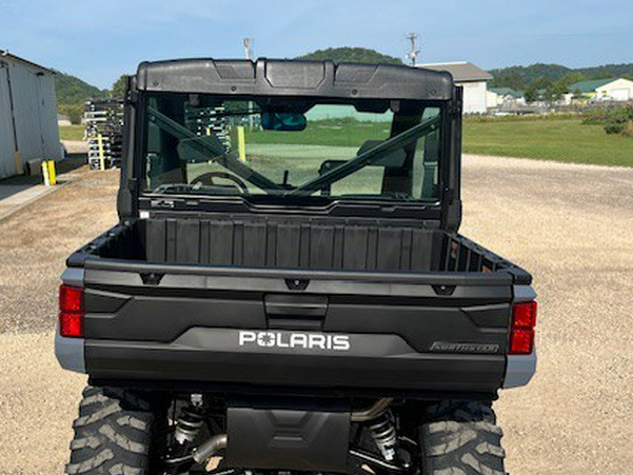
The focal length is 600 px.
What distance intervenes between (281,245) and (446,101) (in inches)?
50.5

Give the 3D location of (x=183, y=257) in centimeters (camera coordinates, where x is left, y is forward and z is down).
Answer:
(82, 364, 12)

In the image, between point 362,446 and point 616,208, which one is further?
point 616,208

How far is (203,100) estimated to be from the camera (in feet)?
11.7

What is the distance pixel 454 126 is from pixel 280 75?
3.48 ft

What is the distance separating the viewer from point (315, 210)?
3.70 metres

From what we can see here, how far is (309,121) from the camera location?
12.1ft

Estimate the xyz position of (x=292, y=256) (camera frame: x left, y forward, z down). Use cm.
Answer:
(15, 371, 11)

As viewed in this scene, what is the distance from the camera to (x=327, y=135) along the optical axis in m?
3.82

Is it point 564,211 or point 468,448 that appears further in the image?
point 564,211

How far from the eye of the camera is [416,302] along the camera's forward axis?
7.82 feet

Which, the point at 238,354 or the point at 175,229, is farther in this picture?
the point at 175,229

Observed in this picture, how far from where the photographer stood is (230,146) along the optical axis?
3816 millimetres

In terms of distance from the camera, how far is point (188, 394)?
108 inches

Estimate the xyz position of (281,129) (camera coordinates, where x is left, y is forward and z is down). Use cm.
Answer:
(22, 375, -68)

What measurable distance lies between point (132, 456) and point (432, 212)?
216 cm

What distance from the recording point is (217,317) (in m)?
2.36

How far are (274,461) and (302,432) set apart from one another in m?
0.19

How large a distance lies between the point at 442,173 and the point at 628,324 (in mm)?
4014

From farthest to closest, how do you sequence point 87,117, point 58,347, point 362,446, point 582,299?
point 87,117
point 582,299
point 362,446
point 58,347

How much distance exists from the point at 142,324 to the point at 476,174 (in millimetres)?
20596

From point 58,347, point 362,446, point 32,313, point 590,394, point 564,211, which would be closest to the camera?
point 58,347

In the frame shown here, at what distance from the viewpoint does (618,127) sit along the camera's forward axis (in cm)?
4361
